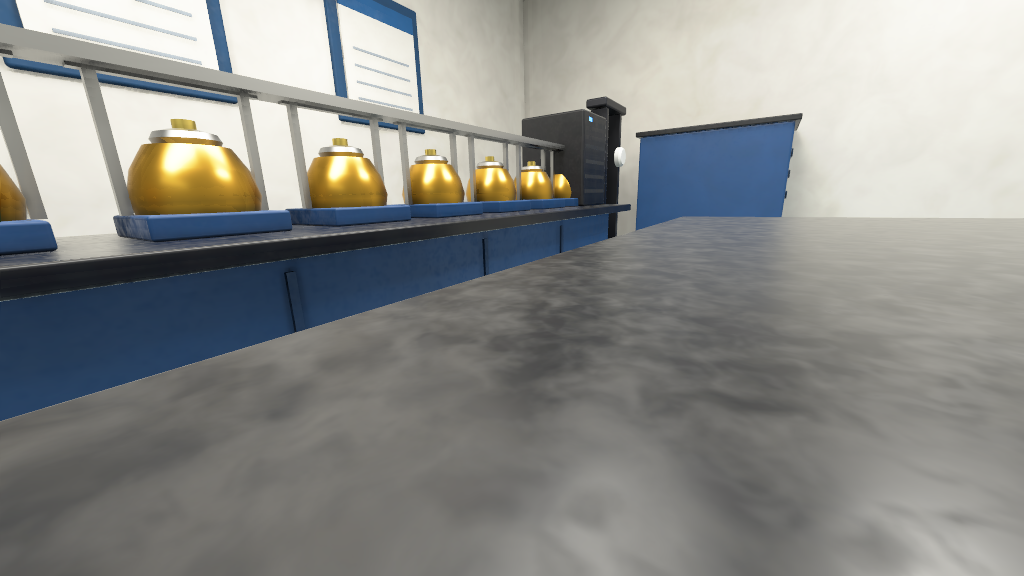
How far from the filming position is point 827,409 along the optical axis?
192mm

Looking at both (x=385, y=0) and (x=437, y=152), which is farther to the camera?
(x=437, y=152)

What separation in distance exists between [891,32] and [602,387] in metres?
5.006

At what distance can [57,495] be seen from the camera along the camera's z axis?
14.9 centimetres

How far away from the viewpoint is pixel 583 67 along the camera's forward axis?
15.620ft

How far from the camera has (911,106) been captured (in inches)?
128.19

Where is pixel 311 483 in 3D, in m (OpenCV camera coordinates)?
(-0.082, 0.080, 0.151)

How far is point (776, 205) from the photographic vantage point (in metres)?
3.318

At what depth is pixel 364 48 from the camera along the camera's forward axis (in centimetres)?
318.4

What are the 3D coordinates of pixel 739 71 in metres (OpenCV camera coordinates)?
(2.395, -2.279, 3.877)

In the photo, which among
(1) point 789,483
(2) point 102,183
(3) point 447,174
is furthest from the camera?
(2) point 102,183

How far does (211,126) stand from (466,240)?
2014 mm

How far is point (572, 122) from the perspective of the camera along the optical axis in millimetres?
2989

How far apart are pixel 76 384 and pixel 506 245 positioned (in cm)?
169.7

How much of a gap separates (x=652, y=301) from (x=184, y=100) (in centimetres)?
314.4

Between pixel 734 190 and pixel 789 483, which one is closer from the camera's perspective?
pixel 789 483

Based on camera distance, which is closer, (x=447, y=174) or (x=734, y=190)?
(x=447, y=174)

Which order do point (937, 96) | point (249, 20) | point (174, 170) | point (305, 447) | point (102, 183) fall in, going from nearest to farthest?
point (305, 447)
point (174, 170)
point (102, 183)
point (249, 20)
point (937, 96)

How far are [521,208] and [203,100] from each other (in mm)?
2167

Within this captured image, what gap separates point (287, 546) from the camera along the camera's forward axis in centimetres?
12.4

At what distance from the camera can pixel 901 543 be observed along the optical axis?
0.390ft

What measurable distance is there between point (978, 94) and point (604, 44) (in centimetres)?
341.1

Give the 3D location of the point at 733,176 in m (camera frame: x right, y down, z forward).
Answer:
(2.077, -1.045, 3.453)
